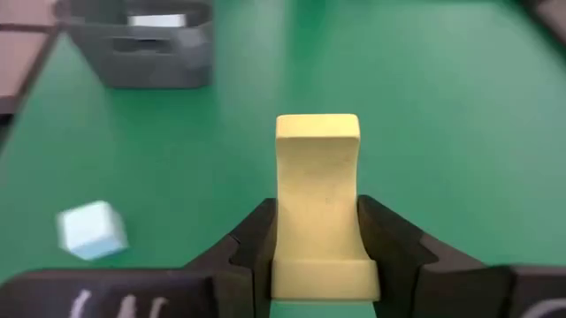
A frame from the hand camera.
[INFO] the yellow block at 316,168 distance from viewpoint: 9.8 cm
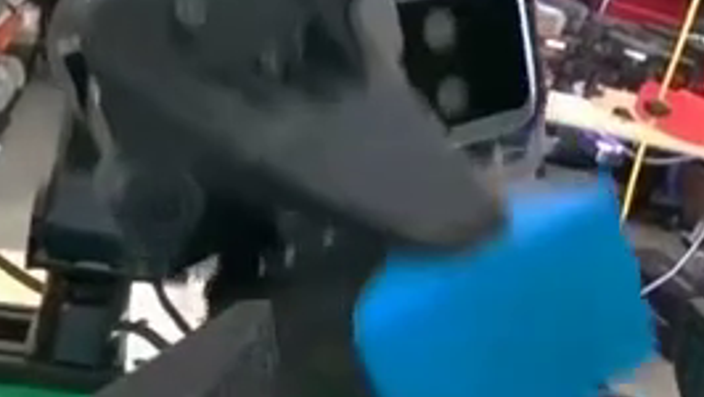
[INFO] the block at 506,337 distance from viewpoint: 11.1 cm
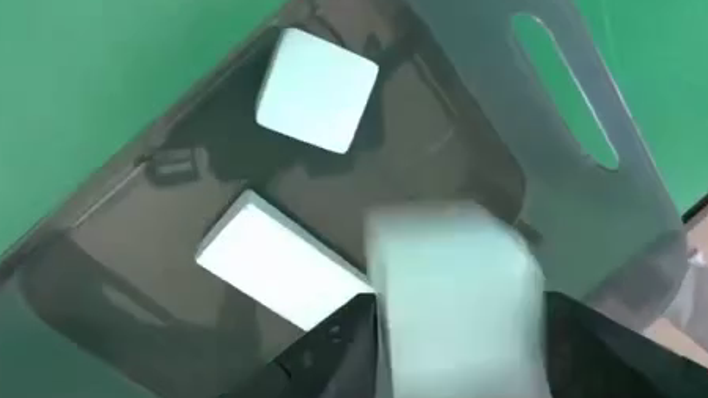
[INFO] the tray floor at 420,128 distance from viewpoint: 20.8 cm
